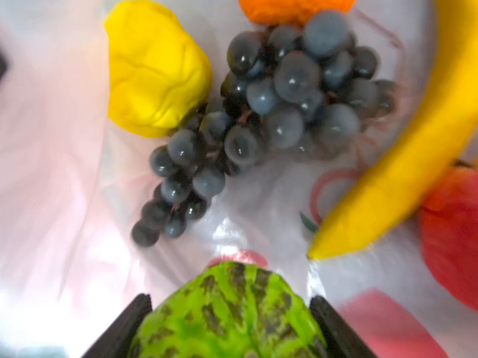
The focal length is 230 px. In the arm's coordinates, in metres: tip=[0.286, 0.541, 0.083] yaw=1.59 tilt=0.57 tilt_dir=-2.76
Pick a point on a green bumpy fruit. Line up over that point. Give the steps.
Green bumpy fruit: at (237, 335)
Spot straight below the gripper: (229, 305)
Error right in the image ≈ 0.009 m
Error up in the image ≈ 0.007 m, after correcting for the viewing angle (in raw pixels, the point is below the landing spot)
Image right, in the arm's axes = (cos(yaw), sin(yaw)) = (cos(1.59), sin(1.59)) = (-0.019, 1.000)
Image up, in the arm's axes = (-sin(yaw), cos(yaw)) = (-1.000, -0.019)
Move = error right × image right + error up × image up = 0.009 × (-0.019, 1.000) + 0.007 × (-1.000, -0.019) = (-0.007, 0.009) m
New position = tip + move = (0.286, 0.541) + (-0.007, 0.009) = (0.279, 0.550) m
Distance to move = √((-0.007)² + 0.009²) = 0.011 m
Already lined up (within 0.02 m)? 0.011 < 0.02, so yes
